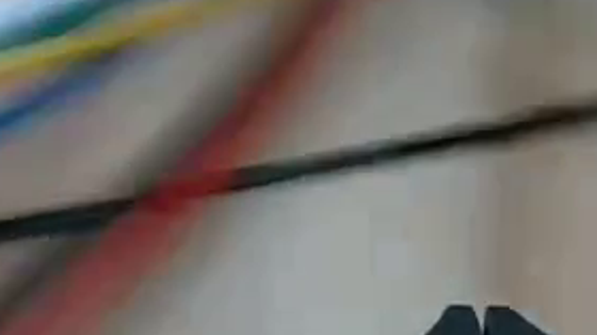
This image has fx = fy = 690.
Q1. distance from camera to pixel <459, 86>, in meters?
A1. about 0.166 meters

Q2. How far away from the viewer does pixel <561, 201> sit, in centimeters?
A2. about 14.4 centimeters

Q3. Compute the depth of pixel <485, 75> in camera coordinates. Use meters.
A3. about 0.168 meters

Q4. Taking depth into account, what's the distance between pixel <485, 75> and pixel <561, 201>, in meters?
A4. about 0.040 meters

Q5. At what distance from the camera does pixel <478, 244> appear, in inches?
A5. about 5.4 inches

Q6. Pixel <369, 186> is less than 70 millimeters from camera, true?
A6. no

